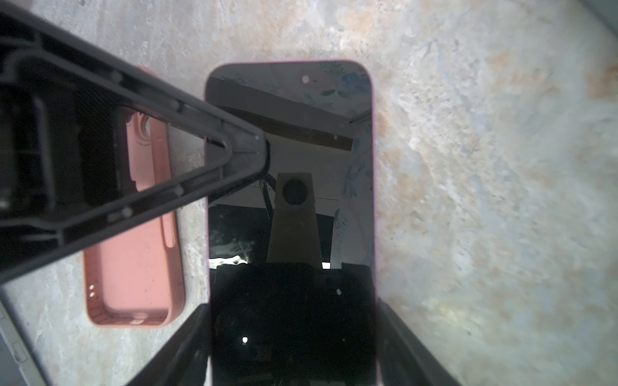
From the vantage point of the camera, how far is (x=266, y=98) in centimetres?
11.3

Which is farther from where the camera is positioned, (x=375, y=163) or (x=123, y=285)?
(x=123, y=285)

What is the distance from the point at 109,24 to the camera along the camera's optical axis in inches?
6.37

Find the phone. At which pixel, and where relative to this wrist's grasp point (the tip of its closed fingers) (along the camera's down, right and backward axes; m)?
[290,133], offset (-0.078, 0.000, -0.014)

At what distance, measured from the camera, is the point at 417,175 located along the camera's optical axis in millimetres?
96

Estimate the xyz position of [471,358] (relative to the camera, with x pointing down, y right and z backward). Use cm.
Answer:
(6.2, 7.2, -8.7)

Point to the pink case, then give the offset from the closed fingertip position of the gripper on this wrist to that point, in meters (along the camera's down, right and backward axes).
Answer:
(134, 267), offset (-0.004, -0.104, -0.050)

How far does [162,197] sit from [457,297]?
0.393 feet

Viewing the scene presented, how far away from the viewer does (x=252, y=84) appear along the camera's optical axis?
116 mm

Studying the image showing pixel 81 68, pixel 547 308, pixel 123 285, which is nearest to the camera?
pixel 81 68

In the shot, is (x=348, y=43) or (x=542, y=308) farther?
(x=348, y=43)

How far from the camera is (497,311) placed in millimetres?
85

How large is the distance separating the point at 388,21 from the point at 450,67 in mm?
35

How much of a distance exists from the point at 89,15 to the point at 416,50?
23.6 cm

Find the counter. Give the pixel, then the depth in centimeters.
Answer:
[468, 200], 9.0 centimeters

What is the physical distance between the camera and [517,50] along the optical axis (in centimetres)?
8.7

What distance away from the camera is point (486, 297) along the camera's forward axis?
0.086 meters

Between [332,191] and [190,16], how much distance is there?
0.457ft

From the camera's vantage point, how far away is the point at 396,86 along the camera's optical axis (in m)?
0.100

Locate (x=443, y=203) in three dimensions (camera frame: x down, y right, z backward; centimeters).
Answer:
(0.4, 6.4, -9.2)
